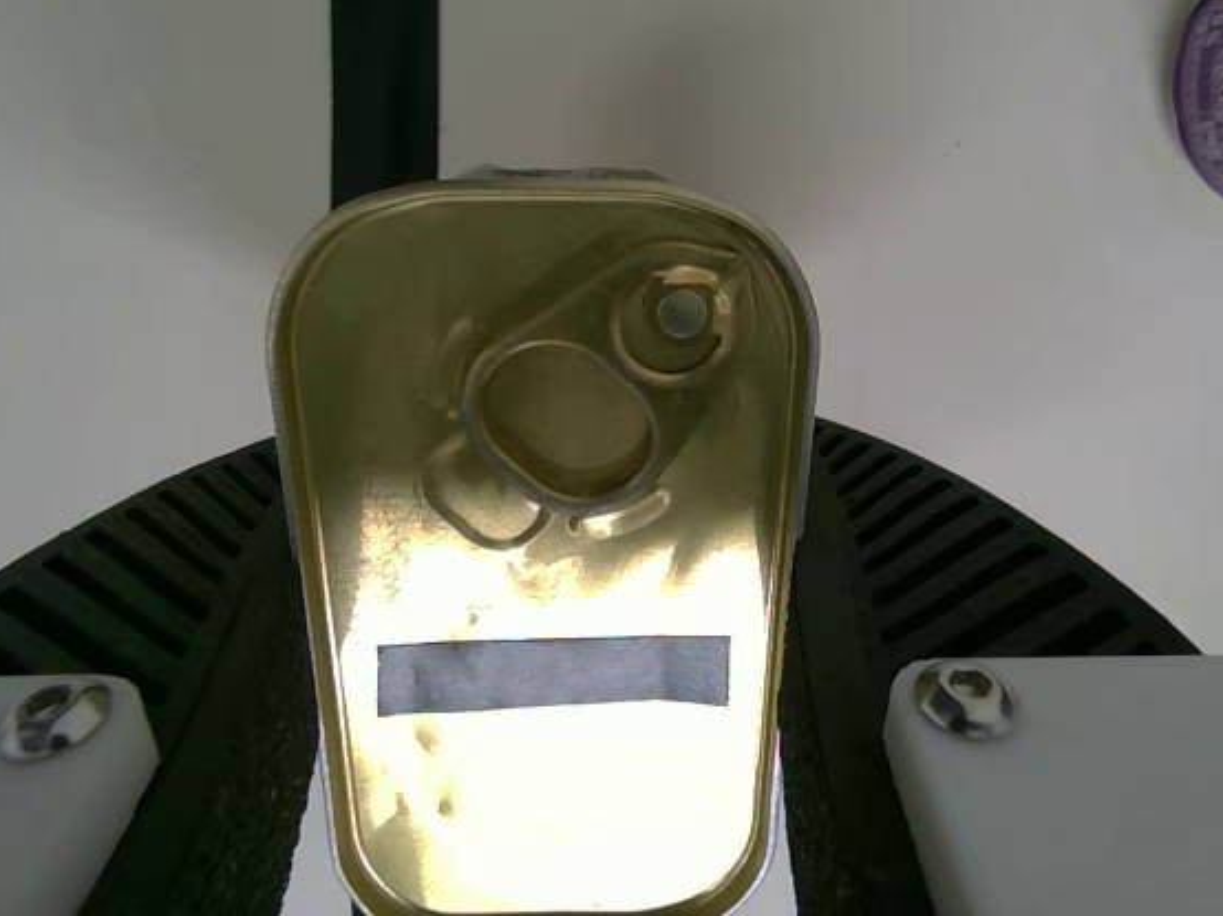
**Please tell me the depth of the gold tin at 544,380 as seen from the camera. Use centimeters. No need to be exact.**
9 cm

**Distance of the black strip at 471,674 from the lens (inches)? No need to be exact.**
4 in

